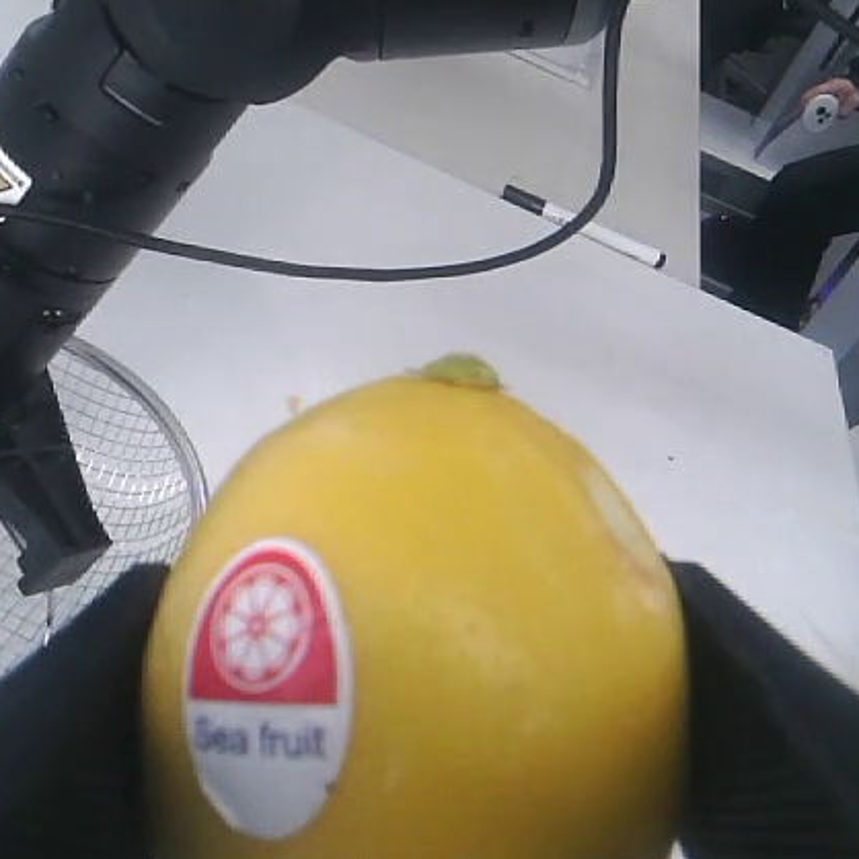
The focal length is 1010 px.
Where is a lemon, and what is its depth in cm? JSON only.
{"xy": [416, 685], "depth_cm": 8.3}
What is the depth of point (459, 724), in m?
0.083
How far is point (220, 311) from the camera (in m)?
0.536
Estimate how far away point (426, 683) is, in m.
0.083
